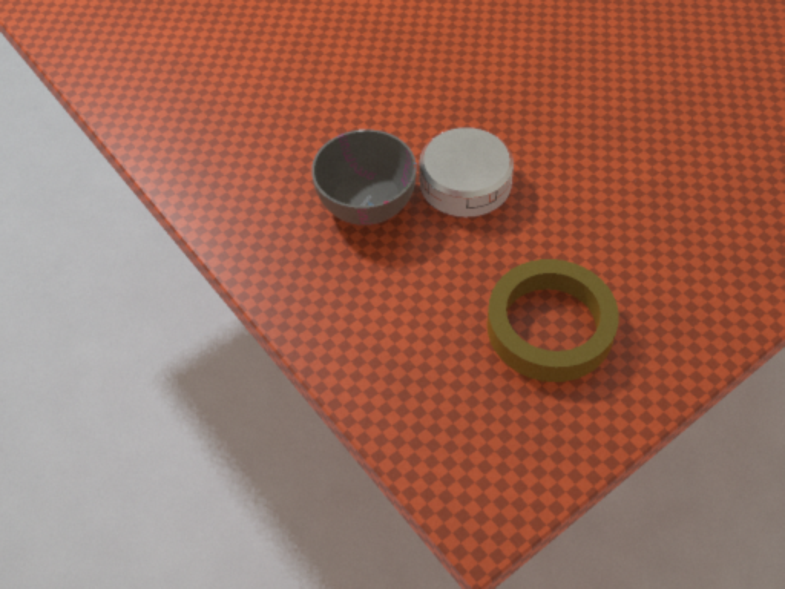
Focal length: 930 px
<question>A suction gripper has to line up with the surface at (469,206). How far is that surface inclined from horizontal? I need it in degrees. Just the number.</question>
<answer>90</answer>
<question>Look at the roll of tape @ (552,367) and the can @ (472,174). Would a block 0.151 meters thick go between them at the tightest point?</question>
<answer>No.</answer>
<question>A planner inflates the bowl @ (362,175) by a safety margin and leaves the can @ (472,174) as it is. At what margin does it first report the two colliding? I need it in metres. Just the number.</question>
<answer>0.005</answer>
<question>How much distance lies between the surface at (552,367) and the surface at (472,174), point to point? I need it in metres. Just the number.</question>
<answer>0.199</answer>
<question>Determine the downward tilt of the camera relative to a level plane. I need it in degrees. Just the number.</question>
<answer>55</answer>
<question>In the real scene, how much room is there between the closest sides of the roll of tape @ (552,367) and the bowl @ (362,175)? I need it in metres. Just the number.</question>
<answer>0.112</answer>
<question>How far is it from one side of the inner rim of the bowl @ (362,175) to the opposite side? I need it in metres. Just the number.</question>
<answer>0.088</answer>
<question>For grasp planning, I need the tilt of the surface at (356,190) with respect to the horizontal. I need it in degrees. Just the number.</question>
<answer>0</answer>
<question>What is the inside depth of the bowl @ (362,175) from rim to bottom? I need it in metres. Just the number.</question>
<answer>0.040</answer>
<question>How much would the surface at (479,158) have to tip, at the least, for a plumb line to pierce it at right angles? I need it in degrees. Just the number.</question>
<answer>0</answer>
